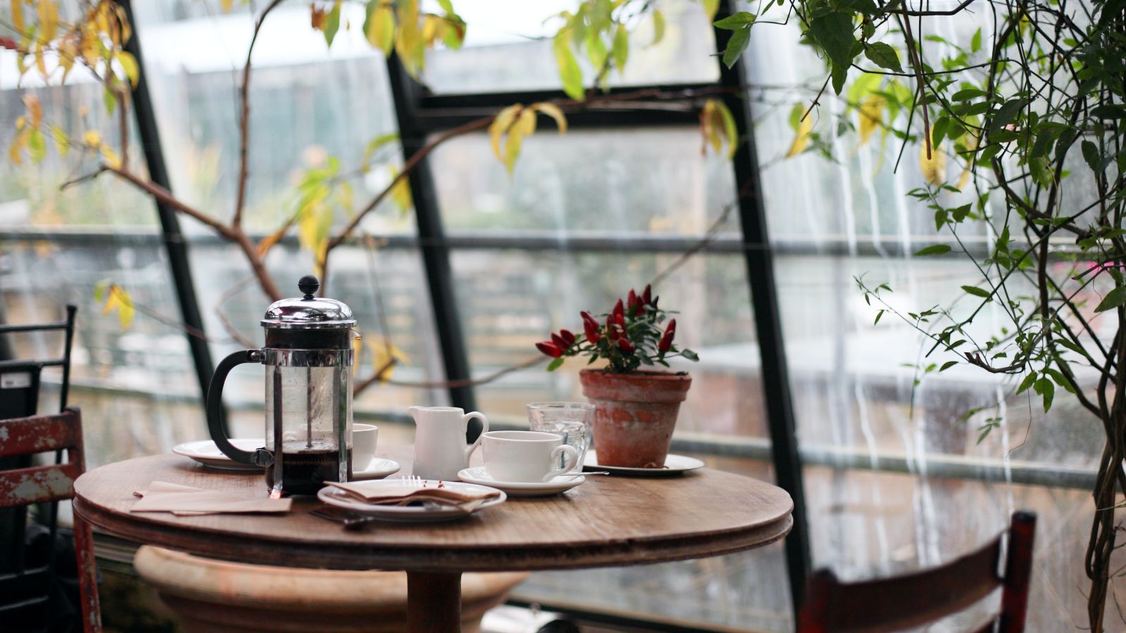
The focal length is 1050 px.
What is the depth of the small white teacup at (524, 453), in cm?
143.8
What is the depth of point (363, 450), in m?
1.533
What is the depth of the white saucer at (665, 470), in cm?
168.0
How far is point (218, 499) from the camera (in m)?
1.287
